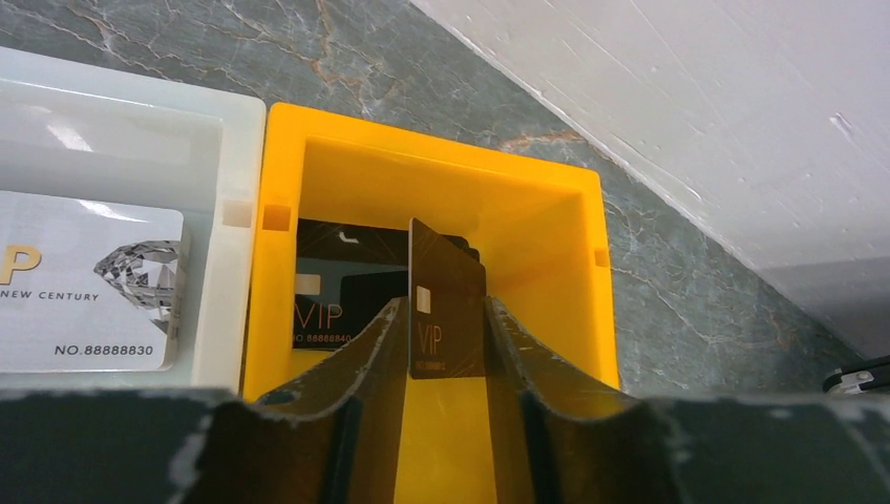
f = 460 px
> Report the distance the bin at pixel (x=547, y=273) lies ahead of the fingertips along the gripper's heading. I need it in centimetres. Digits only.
2.8
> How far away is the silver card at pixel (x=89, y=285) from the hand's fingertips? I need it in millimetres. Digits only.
112
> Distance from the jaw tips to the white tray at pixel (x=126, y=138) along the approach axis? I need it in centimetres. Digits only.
2.5
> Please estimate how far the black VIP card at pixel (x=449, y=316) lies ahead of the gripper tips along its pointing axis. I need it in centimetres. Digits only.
0.7
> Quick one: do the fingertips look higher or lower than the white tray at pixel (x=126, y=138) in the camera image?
Lower
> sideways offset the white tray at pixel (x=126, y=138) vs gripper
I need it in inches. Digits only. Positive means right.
-3.5
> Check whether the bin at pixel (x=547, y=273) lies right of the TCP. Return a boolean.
True
